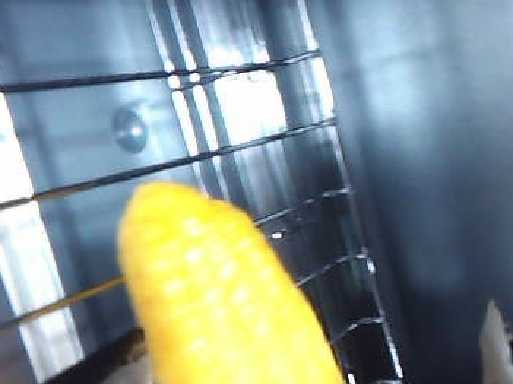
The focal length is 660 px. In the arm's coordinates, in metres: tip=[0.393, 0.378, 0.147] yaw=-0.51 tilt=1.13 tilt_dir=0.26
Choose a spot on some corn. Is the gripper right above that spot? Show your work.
Corn: at (246, 374)
Where the gripper would land: (291, 348)
Gap right in the picture: about -0.007 m
Gap up in the picture: about -0.006 m
Picture right, in the arm's axes = (cos(yaw), sin(yaw)) = (cos(-0.51), sin(-0.51)) = (0.873, -0.488)
Picture up, in the arm's axes = (-sin(yaw), cos(yaw)) = (0.488, 0.873)
Move = gap right * picture right + gap up * picture up = -0.007 * (0.873, -0.488) + (-0.006) * (0.488, 0.873) = (-0.009, -0.002) m
New position = tip + move = (0.393, 0.378) + (-0.009, -0.002) = (0.384, 0.376) m
Length of the move = sqrt((-0.009)^2 + (-0.002)^2) = 0.009 m
Lined up (within 0.02 m)? 0.009 < 0.02, so yes
